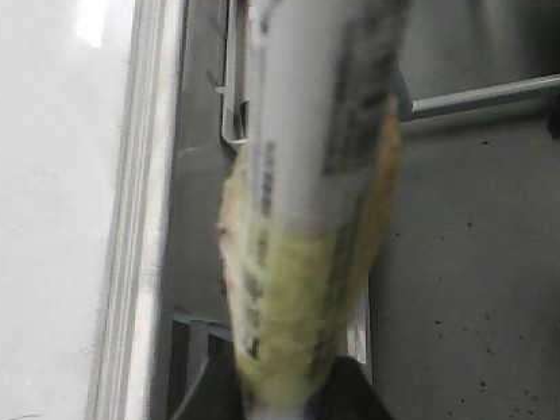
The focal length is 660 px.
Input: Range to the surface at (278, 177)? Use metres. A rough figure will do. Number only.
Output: 0.08
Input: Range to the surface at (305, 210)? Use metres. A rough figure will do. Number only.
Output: 0.08
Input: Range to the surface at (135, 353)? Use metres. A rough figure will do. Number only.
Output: 0.21
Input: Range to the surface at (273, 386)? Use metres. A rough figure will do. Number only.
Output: 0.10
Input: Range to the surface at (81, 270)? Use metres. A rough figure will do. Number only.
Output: 0.22
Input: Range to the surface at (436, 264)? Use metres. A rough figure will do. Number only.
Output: 1.06
